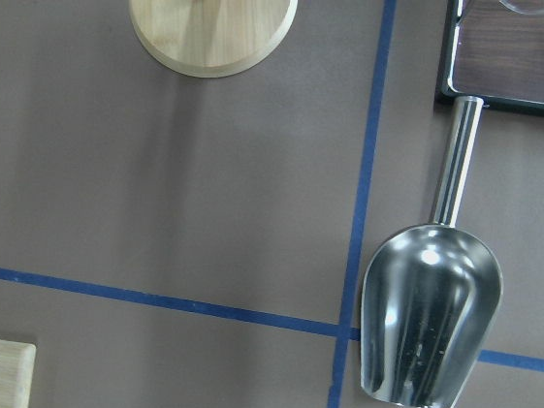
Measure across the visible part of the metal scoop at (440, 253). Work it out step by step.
True size ≈ 8.0 cm
Edges: (395, 235), (500, 277)
Size in pixels = √((500 − 395)² + (277 − 235)²) = 113 px
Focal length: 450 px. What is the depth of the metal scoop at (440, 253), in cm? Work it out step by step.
Depth = focal length × true size / size in pixels = 450 × 8.0 / 113 = 31.9 cm
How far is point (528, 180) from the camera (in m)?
0.371
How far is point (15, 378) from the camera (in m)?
0.379
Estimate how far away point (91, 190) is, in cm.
40.3
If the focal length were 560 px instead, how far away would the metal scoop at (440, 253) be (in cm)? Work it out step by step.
Depth = focal length × true size / size in pixels = 560 × 8.0 / 113 = 39.6 cm
